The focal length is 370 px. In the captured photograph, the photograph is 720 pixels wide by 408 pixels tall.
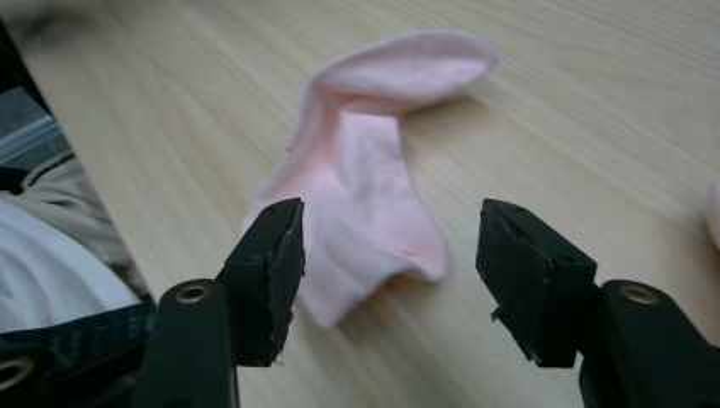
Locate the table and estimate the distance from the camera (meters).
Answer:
[596,111], 0.194 meters

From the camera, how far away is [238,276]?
2.80 inches

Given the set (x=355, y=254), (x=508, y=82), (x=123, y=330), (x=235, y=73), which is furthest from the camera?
(x=235, y=73)

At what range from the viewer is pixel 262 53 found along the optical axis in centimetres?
24.1

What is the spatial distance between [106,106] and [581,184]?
27.4cm

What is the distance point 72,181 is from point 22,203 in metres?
0.032

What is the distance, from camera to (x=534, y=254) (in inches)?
2.95

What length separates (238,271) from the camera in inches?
2.79

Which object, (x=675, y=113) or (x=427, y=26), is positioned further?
(x=427, y=26)

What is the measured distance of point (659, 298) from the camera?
0.066m

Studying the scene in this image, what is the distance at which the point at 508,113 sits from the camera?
0.198 metres

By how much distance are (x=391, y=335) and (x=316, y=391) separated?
0.035 m

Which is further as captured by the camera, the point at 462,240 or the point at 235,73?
the point at 235,73

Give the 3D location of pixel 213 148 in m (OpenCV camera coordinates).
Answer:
(-0.080, -0.031, 0.204)

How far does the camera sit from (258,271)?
71 millimetres

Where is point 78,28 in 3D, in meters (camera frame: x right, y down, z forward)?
(-0.209, -0.132, 0.273)

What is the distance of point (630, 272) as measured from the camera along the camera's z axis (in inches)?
5.93

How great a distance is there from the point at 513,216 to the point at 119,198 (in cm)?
19.4

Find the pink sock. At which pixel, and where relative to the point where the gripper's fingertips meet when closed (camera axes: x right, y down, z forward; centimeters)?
(369, 194), offset (-0.4, -1.3, 6.1)
